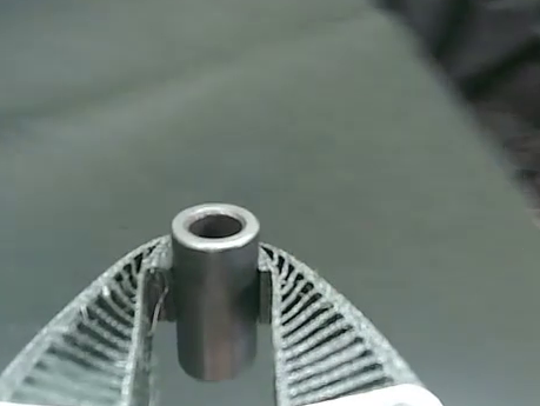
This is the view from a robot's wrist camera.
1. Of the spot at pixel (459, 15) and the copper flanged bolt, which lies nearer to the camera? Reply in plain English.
This photo doesn't show any copper flanged bolt.
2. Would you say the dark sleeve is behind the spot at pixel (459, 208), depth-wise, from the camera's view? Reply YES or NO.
NO.
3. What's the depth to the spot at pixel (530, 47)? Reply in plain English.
Close to 27.8 inches.
